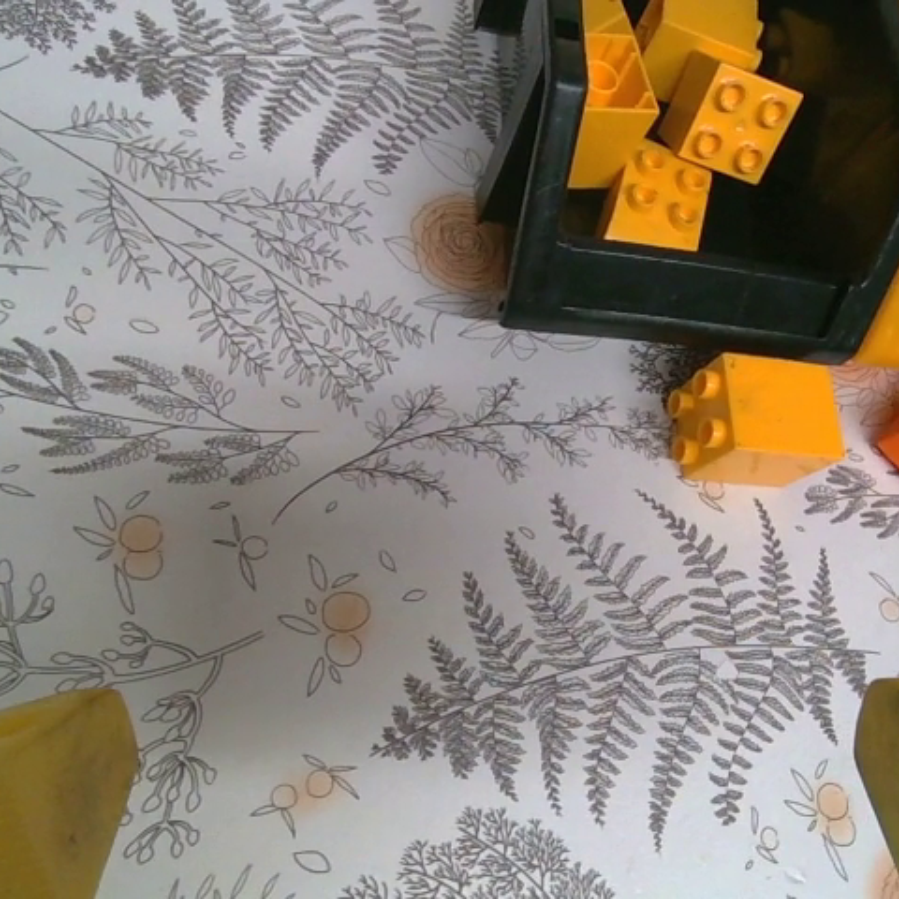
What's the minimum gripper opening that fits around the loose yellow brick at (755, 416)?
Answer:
52 mm.
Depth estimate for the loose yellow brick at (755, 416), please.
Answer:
217 mm.
